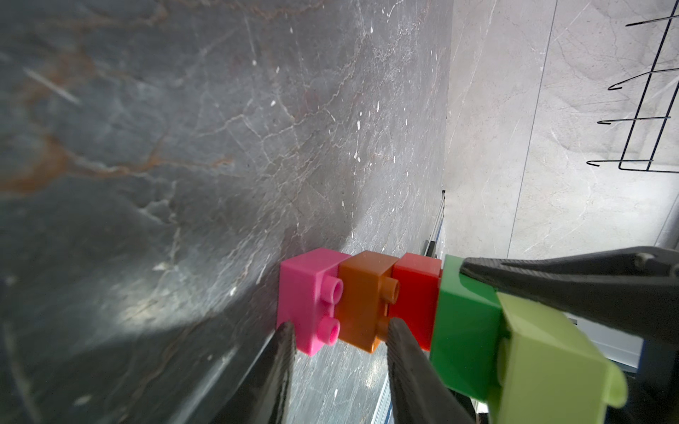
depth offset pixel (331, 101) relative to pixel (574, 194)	-17.2 inches
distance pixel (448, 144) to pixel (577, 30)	11.7 inches
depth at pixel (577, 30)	18.2 inches
